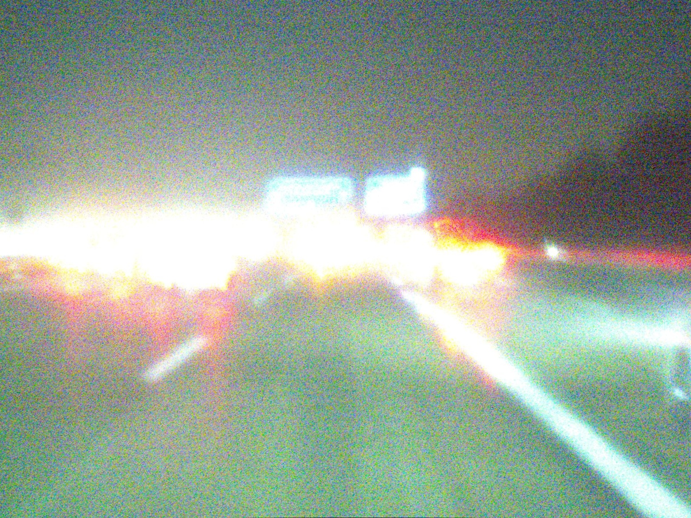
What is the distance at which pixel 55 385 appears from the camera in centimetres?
1474

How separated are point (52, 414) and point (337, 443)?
3.18 meters

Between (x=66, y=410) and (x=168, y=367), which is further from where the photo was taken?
(x=168, y=367)

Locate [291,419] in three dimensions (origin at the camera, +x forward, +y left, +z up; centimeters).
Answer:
(1229, 45, -133)

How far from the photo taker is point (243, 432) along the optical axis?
11350mm

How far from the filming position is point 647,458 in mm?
9968

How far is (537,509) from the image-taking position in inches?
325

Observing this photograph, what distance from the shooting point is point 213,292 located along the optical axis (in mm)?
32529

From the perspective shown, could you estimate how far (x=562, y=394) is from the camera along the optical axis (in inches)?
552

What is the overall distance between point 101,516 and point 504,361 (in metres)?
10.4

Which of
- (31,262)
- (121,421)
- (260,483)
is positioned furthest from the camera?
(31,262)

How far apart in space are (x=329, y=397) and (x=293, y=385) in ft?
4.39

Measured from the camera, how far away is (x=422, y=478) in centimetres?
925

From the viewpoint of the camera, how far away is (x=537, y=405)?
13455mm

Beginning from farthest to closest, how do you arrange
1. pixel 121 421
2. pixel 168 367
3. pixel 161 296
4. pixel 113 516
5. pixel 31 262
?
pixel 31 262, pixel 161 296, pixel 168 367, pixel 121 421, pixel 113 516

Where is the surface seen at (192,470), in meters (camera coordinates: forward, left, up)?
(9.60, 0.99, -1.36)

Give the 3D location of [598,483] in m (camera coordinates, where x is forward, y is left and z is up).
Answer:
(9.08, -1.55, -1.37)

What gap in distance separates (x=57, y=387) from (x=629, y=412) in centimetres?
534

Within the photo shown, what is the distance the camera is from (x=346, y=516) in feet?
25.8

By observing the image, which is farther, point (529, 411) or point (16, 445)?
point (529, 411)

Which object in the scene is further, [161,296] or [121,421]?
[161,296]

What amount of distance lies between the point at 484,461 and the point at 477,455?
0.47 feet

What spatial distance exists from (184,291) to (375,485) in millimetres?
23808
